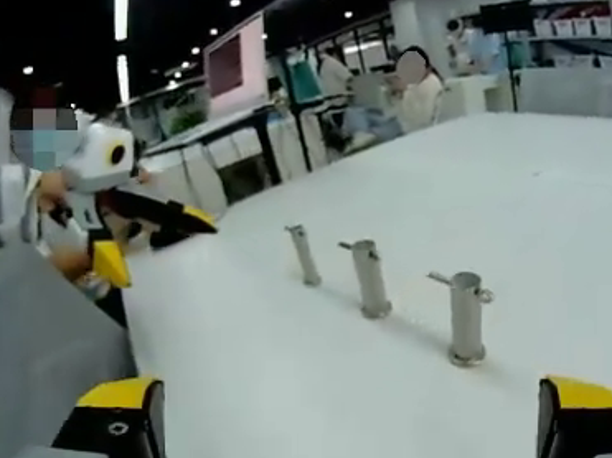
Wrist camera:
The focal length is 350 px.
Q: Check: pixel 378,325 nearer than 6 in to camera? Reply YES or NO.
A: NO
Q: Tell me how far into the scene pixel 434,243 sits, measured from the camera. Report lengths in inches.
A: approximately 14.4 in
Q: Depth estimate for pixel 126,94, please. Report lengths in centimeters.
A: approximately 499.8 cm
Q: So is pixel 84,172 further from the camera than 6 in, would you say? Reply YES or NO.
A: YES
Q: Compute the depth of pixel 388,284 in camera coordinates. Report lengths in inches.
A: approximately 12.6 in
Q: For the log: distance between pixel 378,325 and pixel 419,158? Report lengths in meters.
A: approximately 0.503 m
